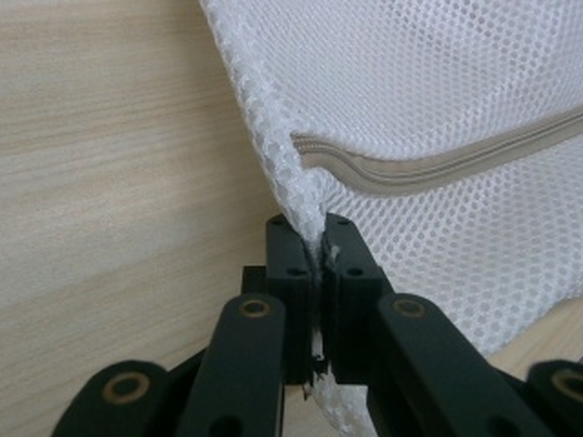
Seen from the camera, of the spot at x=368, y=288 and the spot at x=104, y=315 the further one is the spot at x=104, y=315.
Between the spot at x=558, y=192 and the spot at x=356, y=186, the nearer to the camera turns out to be the spot at x=356, y=186.
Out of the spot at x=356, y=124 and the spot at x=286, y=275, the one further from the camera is the spot at x=356, y=124.
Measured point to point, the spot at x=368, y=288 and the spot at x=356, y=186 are 67 millimetres apart.
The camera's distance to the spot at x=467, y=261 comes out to 154 millimetres.
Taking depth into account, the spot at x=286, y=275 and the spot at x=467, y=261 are 104 millimetres apart.
